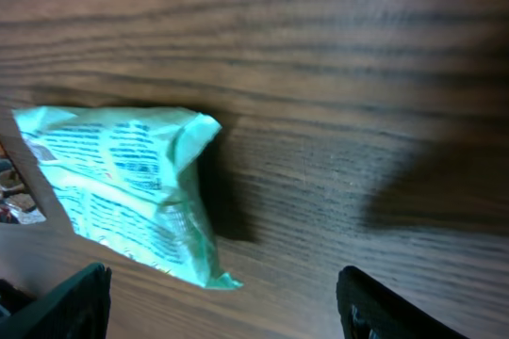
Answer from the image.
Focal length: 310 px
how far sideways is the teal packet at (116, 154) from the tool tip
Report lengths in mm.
left 41
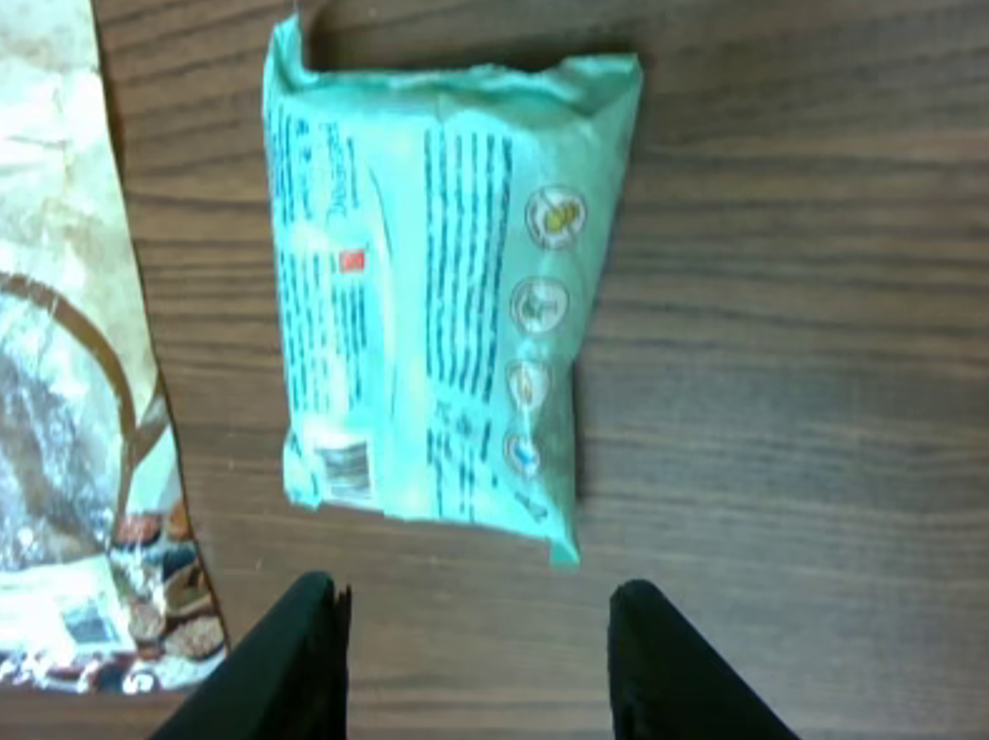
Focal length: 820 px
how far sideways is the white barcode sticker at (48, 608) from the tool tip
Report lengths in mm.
left 138
